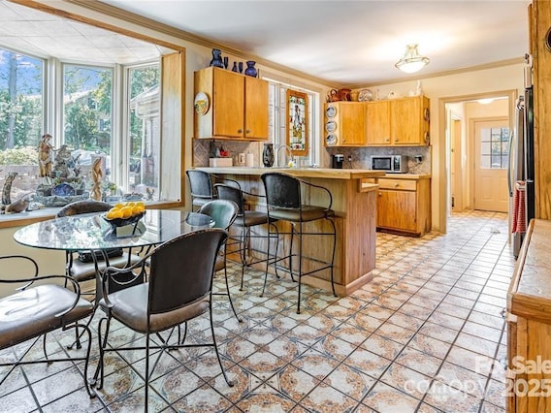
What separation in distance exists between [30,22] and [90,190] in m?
1.57

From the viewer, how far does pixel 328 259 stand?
127 inches

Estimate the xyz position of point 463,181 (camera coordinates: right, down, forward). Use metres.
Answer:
(4.45, -0.59, 8.38)

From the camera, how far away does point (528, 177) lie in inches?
89.6

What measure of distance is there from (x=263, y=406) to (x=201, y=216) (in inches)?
50.8

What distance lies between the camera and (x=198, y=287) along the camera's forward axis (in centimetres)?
168

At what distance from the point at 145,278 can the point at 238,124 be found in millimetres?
2221

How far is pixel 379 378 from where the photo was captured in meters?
1.87

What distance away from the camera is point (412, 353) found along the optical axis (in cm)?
213

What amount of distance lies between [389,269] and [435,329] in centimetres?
141

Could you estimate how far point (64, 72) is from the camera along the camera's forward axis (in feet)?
11.6

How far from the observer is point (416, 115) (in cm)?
560

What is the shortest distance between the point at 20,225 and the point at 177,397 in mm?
2083

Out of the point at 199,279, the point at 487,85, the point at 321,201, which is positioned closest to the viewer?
the point at 199,279

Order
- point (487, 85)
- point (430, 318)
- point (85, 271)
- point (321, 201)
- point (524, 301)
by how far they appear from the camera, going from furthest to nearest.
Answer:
1. point (487, 85)
2. point (321, 201)
3. point (430, 318)
4. point (85, 271)
5. point (524, 301)

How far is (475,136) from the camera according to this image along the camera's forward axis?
326 inches

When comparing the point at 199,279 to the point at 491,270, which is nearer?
the point at 199,279

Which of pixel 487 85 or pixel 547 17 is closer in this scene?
pixel 547 17

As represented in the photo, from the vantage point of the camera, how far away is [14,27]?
115 inches

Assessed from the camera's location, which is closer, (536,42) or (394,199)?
(536,42)

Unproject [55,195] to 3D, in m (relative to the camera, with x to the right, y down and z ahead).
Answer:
(-2.14, -0.11, 3.32)

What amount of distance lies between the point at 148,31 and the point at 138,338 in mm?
2970

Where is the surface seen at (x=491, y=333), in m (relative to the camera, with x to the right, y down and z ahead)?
(1.45, 0.86, 2.38)
